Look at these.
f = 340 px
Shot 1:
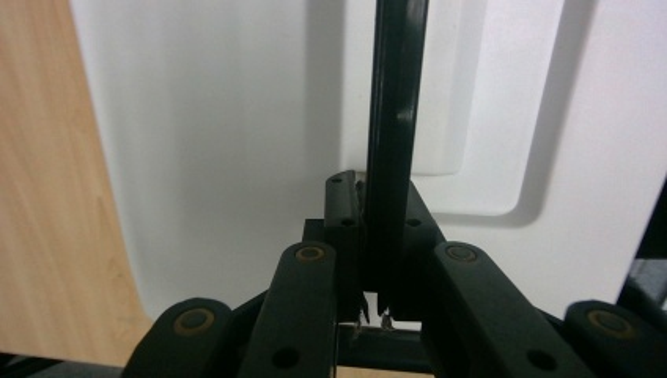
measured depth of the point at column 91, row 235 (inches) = 13.8
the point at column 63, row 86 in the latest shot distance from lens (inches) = 11.5
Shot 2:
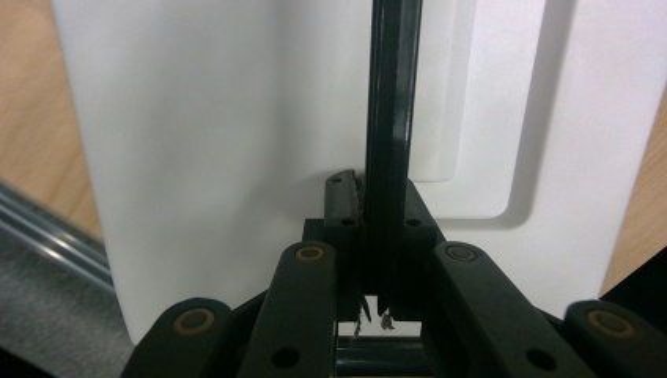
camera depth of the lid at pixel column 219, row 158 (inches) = 5.6
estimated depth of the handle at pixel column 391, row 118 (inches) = 2.8
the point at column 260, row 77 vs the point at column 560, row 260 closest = point at column 260, row 77
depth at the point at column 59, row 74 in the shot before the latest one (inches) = 11.3
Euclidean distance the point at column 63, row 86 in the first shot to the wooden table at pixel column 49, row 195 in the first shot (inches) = 4.6
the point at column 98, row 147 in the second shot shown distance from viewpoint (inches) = 5.7
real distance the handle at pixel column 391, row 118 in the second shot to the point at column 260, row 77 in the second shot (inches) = 2.8
